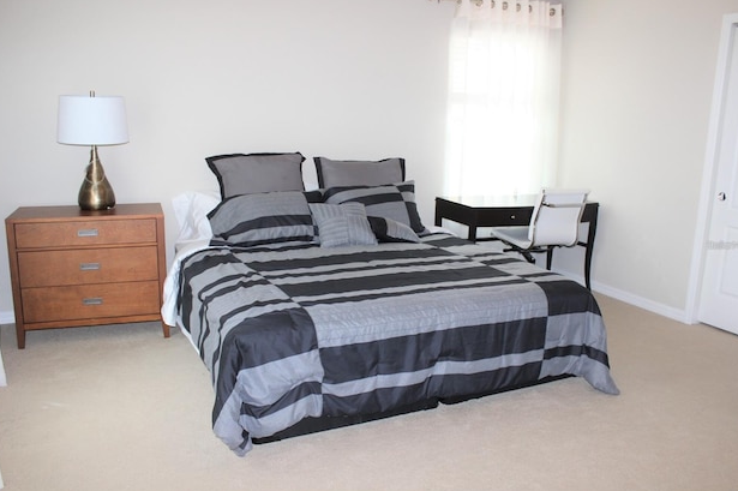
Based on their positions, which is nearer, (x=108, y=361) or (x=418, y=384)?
(x=418, y=384)

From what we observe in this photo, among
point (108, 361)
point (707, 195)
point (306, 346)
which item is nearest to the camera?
point (306, 346)

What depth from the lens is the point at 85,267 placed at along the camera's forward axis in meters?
3.59

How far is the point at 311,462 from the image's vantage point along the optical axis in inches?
98.0

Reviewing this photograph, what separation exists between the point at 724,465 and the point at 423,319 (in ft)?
4.33

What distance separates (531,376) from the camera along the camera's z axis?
9.78 ft

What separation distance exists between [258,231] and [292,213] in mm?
236

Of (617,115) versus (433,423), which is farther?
(617,115)

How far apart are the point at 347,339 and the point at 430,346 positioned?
39cm

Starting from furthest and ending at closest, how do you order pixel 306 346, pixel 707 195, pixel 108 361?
1. pixel 707 195
2. pixel 108 361
3. pixel 306 346

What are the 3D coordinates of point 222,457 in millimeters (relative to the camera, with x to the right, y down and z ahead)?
(-585, 849, 2509)

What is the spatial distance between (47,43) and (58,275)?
1416mm

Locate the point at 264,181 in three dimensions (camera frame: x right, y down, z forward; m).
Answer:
(-0.67, -0.41, 4.02)

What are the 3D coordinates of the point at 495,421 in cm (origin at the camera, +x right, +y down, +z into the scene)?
(57, 79, 283)

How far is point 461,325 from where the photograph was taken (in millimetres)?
2779

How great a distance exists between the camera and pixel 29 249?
3477mm

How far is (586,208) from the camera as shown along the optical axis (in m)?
4.73

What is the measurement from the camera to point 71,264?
3565 millimetres

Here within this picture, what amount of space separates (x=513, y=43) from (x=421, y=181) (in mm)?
1287

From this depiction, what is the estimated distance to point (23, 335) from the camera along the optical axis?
3.54 m

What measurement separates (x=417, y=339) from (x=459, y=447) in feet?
1.56

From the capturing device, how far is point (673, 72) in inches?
165

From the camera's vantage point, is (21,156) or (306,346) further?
(21,156)
